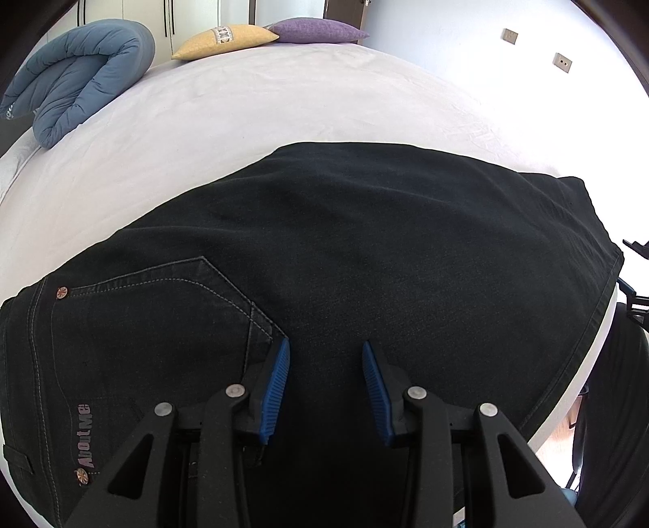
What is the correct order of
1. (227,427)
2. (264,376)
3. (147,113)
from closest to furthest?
(227,427), (264,376), (147,113)

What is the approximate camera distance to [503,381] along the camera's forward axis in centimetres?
12.1

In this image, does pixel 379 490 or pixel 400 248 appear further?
pixel 400 248

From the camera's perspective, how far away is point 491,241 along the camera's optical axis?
16.5cm

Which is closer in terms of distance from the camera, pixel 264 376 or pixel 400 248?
pixel 264 376

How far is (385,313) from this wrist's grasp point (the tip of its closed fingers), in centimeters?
3.8

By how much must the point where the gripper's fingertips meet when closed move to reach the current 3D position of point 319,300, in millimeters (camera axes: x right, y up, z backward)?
(-2, 22, -5)

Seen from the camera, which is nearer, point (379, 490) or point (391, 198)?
point (379, 490)

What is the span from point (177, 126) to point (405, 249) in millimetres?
320

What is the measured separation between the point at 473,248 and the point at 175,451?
0.663 feet

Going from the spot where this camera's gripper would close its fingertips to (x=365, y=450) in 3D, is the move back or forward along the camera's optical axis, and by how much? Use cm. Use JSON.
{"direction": "back", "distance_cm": 2.5}

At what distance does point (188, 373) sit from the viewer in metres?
0.117

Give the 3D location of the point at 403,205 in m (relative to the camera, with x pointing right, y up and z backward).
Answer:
(0.056, 0.051, -0.166)

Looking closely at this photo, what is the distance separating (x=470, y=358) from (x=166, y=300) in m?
0.186

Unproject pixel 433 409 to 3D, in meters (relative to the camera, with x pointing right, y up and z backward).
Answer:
(0.036, -0.043, -0.069)

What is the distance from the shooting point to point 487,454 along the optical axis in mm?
46

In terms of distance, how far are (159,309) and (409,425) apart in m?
0.142

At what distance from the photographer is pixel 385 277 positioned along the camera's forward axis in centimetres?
14.4

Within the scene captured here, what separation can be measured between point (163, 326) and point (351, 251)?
0.397 feet

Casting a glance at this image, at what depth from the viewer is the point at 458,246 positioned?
0.159m

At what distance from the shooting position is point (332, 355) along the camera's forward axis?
4.97 inches

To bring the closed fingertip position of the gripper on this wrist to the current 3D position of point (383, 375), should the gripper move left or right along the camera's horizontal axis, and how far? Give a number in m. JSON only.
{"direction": "right", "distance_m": 0.024}

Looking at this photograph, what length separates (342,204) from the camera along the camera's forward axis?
0.162 m

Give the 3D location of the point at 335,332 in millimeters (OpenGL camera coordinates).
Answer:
(6, -28, -131)

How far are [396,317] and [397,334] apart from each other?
1.0 centimetres

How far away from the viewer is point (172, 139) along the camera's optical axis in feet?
0.741

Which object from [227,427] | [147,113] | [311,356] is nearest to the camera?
[227,427]
